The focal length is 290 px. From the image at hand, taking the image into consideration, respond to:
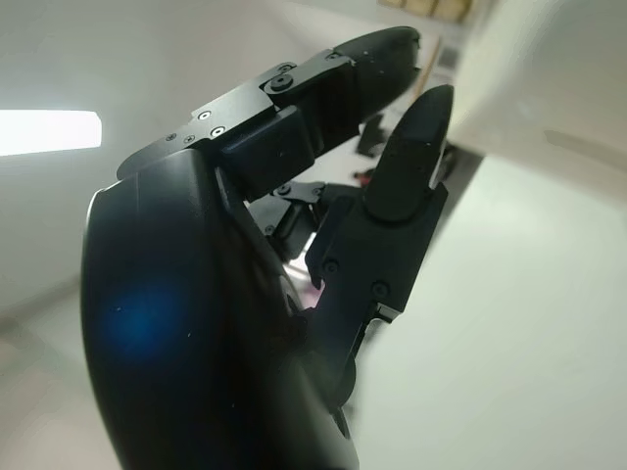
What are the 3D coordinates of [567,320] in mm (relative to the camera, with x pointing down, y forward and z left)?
(78, 241, -220)

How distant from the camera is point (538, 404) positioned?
0.774ft

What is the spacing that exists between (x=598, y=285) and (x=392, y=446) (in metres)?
0.415

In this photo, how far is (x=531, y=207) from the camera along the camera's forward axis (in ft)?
1.173

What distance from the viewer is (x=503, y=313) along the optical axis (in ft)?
1.085

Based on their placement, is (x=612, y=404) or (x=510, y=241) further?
(x=510, y=241)

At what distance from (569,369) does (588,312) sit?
0.153 feet

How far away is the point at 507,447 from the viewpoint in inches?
9.75

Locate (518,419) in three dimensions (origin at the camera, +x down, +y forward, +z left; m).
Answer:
(0.167, 0.249, -0.185)

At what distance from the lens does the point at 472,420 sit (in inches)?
12.14

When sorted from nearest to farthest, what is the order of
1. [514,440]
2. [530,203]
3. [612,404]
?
[612,404], [514,440], [530,203]

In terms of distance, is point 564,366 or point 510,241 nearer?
point 564,366

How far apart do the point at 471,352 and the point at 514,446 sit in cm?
12.9

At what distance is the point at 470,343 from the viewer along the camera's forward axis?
0.374 meters

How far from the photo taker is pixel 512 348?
29.3 cm

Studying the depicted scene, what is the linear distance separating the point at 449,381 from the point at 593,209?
0.266 m

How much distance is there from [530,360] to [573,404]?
0.062 m

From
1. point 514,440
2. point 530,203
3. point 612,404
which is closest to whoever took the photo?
point 612,404

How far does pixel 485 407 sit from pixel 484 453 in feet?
0.137

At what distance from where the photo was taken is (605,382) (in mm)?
188

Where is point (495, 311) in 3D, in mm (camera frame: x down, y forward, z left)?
(101, 348, -227)

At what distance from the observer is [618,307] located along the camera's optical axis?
7.86 inches
